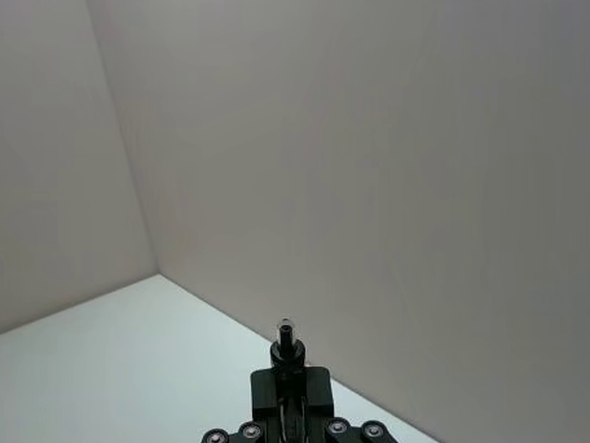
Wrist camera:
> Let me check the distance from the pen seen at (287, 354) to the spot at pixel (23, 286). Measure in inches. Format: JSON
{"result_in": 32.8}
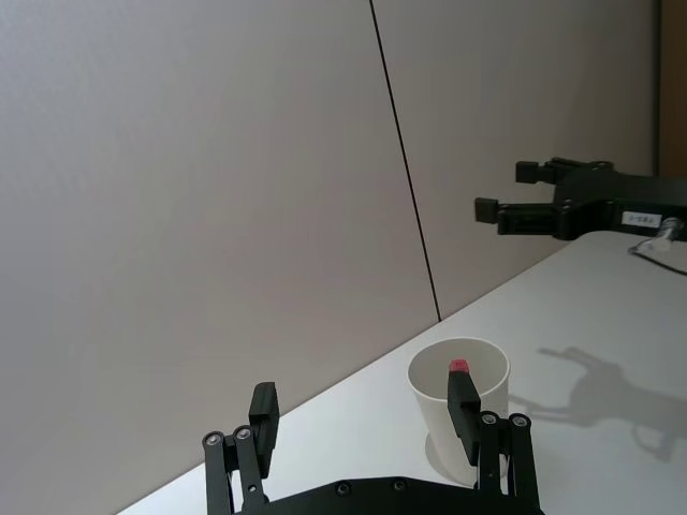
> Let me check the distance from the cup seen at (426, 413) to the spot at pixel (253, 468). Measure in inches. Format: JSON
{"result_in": 9.2}
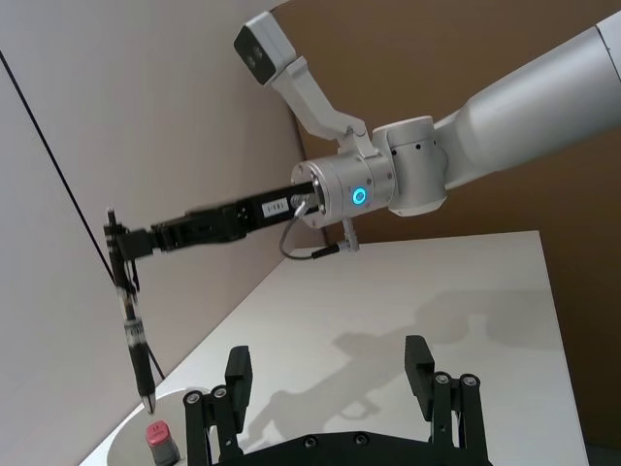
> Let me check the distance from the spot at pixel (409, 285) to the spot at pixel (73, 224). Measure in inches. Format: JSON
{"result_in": 19.7}
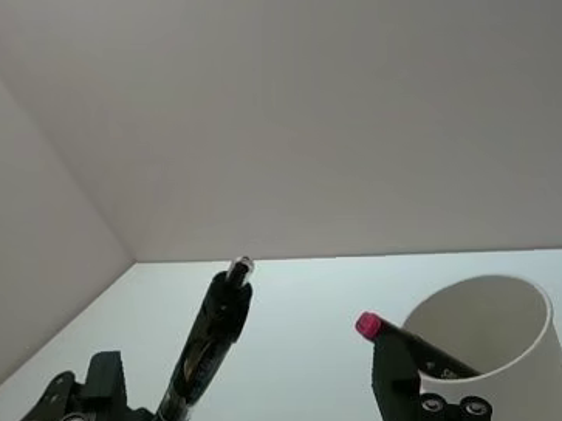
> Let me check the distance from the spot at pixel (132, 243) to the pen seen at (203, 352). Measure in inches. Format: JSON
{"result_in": 35.3}
